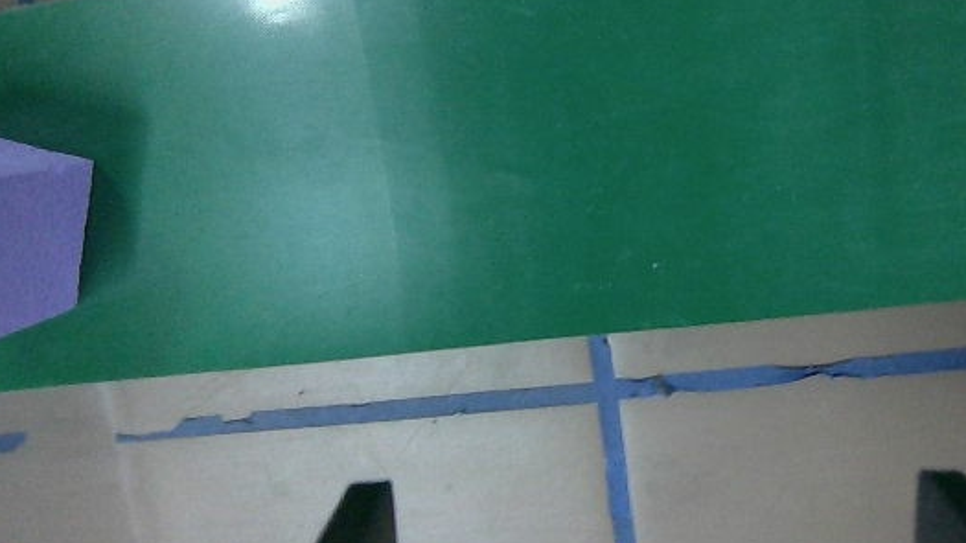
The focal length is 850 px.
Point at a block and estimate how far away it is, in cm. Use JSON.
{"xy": [41, 186], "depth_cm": 30.3}
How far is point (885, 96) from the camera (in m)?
0.282
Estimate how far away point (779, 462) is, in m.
0.384
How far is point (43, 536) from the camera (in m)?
0.448
